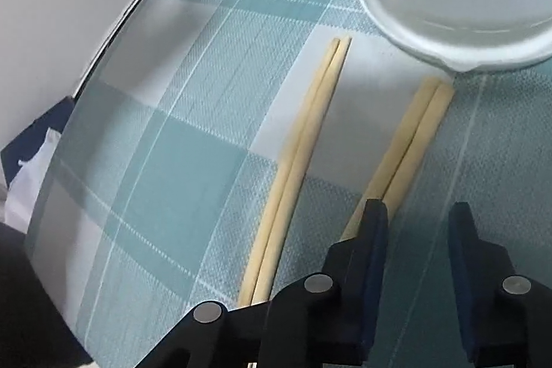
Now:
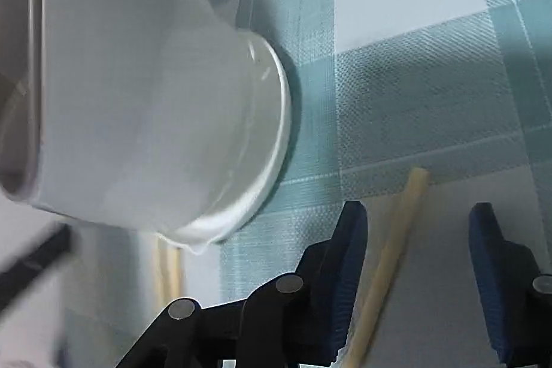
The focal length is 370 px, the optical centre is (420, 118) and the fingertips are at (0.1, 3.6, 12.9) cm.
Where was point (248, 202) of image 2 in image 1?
[531, 49]
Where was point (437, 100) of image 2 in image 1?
out of view
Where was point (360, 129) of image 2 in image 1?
out of view
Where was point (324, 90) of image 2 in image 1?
out of view
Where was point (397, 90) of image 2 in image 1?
out of view
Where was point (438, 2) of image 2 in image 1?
out of view
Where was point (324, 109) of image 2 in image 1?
out of view
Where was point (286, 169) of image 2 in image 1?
out of view
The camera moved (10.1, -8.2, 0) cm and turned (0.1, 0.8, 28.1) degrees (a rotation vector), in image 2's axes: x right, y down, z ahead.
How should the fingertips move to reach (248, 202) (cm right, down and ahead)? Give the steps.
Match in image 1: (531, 49)
Lens distortion: too large to triangulate
Estimated depth ≈ 14.1 cm
Right of the camera ≈ -7.2 cm
Down from the camera ≈ 3.5 cm
Offset = (right, down, depth) − fingertips = (-7.2, 3.5, 14.1) − (0.1, 3.6, 12.9) = (-7.3, -0.1, 1.2) cm
Would the fingertips close on that exact spot? no
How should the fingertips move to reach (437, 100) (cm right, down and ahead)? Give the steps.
Match in image 1: out of view, so can't triangulate
Estimated depth ≈ 14.9 cm
Right of the camera = (x − centre x) × depth / focal length = (437 − 420) × 14.9 / 370 = 0.7 cm
Down from the camera = (y − centre y) × depth / focal length = (100 − 118) × 14.9 / 370 = -0.7 cm
Offset = (right, down, depth) − fingertips = (0.7, -0.7, 14.9) − (0.1, 3.6, 12.9) = (0.6, -4.3, 2.0) cm
Would the fingertips close on that exact spot? no
